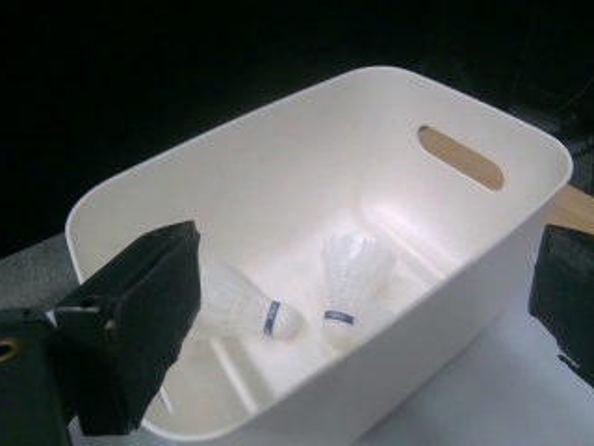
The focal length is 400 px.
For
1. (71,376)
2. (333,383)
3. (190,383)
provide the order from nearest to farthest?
(71,376), (333,383), (190,383)

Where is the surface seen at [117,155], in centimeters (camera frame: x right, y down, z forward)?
(-52.1, -19.8, 121.3)

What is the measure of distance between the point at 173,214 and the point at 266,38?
1.089 m

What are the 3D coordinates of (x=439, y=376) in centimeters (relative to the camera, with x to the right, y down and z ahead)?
(10.3, 11.1, 28.7)

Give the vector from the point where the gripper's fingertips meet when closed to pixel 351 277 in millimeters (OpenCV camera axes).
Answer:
(32, 42, 243)

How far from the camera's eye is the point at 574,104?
129.7 cm

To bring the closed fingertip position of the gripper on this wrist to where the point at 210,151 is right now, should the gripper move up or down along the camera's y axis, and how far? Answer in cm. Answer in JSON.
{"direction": "up", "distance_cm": 5.6}

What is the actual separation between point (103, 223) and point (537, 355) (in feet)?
1.030

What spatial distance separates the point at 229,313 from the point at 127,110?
986mm

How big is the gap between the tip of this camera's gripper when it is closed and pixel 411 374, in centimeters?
16.0

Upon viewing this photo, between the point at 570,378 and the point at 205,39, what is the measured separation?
1.164m

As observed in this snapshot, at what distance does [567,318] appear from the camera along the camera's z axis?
7.6cm

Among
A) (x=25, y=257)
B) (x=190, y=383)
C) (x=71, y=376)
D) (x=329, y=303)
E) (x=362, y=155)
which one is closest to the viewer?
(x=71, y=376)

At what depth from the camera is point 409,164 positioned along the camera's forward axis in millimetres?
346

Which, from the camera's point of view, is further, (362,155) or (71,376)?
(362,155)

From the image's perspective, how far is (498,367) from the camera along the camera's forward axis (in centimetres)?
28.4

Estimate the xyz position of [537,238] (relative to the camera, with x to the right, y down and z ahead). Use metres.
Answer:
(0.142, 0.009, 0.228)

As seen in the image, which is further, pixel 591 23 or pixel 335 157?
pixel 591 23

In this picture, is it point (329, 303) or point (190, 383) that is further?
point (329, 303)

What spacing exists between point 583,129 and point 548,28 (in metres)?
0.445

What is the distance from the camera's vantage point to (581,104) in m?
1.294

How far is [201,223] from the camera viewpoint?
313mm

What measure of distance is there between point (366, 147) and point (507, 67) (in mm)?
1183

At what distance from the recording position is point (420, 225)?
363 millimetres

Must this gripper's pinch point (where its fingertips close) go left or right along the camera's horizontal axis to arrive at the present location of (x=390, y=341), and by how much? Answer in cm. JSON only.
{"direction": "right", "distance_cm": 2.5}

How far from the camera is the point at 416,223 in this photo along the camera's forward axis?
1.203ft

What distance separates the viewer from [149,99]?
3.814 feet
